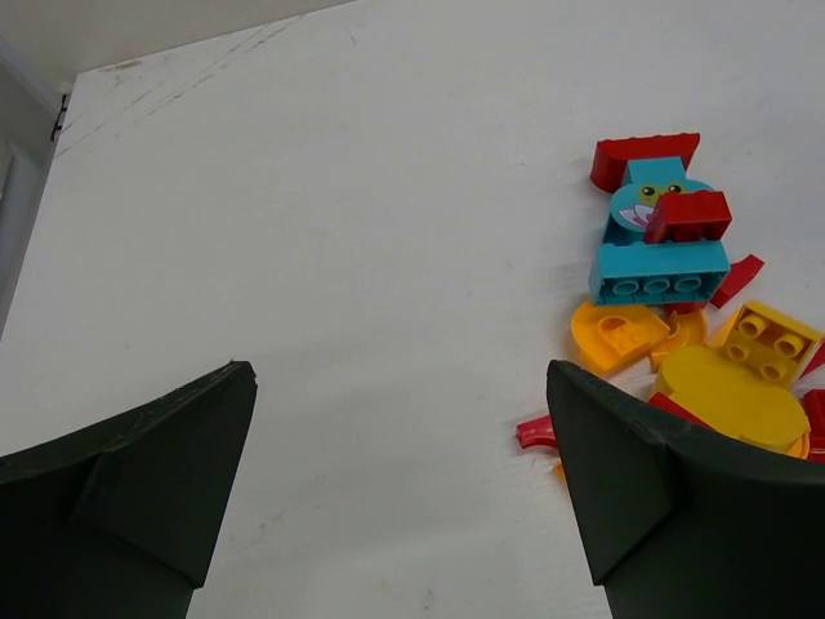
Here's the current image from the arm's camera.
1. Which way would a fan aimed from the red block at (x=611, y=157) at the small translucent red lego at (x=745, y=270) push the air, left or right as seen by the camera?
right
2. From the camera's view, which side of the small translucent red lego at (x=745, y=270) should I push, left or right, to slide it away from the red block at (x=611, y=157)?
left
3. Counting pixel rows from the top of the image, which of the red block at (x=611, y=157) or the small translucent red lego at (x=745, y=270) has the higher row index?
the small translucent red lego
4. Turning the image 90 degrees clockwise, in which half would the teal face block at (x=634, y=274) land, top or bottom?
bottom
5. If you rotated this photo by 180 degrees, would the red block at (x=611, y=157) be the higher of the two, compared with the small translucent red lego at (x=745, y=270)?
no
